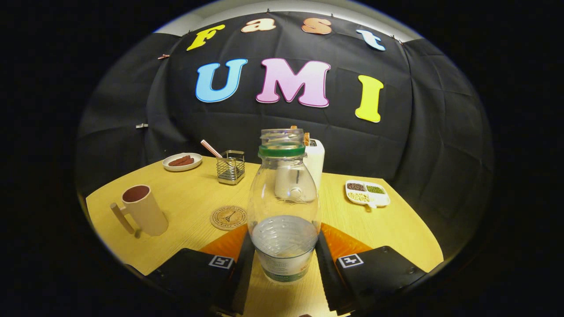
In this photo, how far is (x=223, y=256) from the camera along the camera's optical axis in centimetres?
7.5

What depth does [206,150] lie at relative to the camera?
76.0 cm

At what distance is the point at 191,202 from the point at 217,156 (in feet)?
0.595

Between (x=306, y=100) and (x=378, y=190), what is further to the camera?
(x=306, y=100)

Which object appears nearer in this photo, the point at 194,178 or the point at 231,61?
the point at 194,178

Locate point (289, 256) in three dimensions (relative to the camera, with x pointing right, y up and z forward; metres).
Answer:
(0.003, -0.083, 0.092)

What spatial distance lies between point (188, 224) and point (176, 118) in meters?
0.864

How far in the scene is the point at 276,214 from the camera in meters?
0.091

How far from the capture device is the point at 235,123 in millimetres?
682

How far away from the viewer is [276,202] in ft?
0.300

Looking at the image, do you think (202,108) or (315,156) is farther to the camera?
(202,108)

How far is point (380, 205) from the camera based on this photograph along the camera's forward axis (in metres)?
0.349

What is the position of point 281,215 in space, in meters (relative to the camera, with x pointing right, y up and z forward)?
(-0.003, -0.039, 0.091)

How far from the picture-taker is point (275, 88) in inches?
24.02

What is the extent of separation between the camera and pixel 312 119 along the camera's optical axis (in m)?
0.645

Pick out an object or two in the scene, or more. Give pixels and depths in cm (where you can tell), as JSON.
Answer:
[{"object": "beige cup", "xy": [142, 211]}, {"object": "white appliance", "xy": [315, 160], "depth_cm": 34.3}, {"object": "clear plastic bottle", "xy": [284, 206]}, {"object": "yellow table", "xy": [185, 198], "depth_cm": 32.7}, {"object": "round cork coaster", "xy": [228, 218], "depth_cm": 28.7}, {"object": "straw", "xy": [210, 148], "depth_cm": 39.3}]

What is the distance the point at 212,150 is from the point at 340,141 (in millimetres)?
570

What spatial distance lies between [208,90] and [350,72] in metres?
0.784
